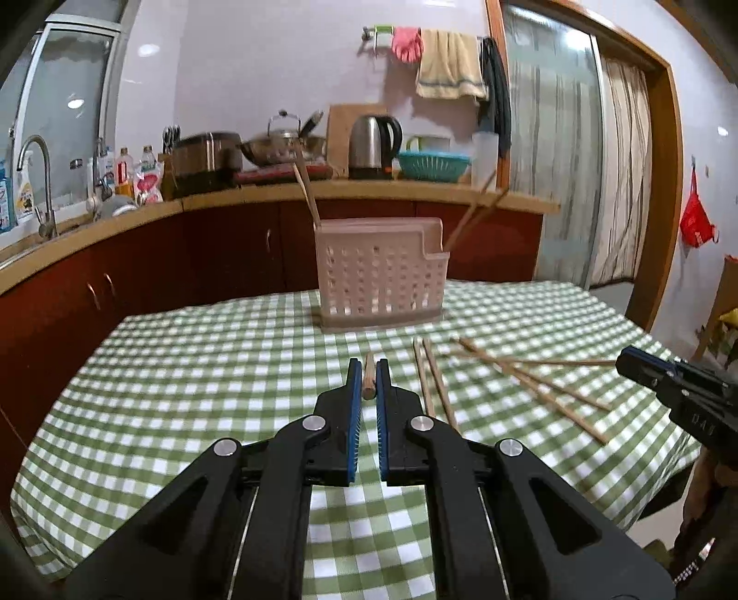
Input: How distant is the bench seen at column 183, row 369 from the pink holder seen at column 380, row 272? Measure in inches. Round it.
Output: 11 in.
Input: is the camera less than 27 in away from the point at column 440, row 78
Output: No.
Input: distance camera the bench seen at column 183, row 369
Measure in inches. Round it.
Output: 12 in.
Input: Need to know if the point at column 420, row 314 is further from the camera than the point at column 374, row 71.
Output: No.
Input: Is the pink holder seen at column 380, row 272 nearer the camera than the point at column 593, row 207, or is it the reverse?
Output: The pink holder seen at column 380, row 272.
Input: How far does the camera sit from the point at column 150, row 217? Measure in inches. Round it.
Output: 23 in.
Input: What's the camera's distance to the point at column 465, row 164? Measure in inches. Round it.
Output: 35 in.
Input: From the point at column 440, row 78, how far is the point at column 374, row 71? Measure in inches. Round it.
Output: 12 in.
